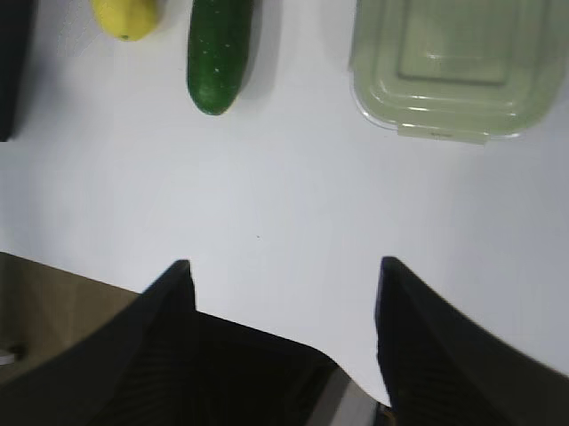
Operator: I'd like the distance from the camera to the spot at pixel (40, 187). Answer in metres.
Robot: 0.41
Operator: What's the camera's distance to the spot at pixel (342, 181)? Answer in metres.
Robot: 0.31
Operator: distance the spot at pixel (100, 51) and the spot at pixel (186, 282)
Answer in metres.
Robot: 0.33
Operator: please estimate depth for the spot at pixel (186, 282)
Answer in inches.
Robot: 4
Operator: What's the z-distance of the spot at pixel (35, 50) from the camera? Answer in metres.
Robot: 0.40
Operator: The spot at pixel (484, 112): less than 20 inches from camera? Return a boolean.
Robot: True
